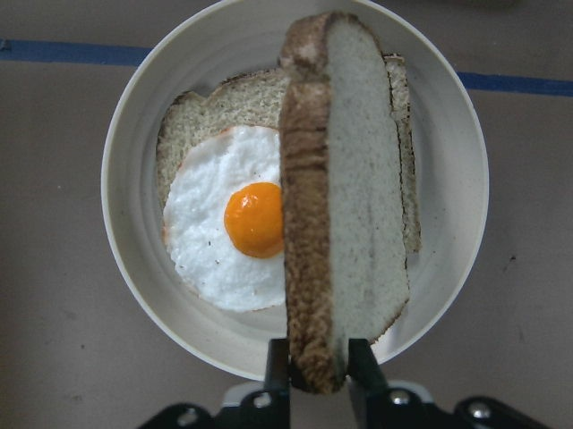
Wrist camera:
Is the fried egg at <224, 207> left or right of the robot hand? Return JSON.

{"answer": "left"}

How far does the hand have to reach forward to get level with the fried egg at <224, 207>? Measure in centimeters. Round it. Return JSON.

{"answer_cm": 5}

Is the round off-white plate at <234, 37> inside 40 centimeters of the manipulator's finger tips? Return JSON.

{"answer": true}

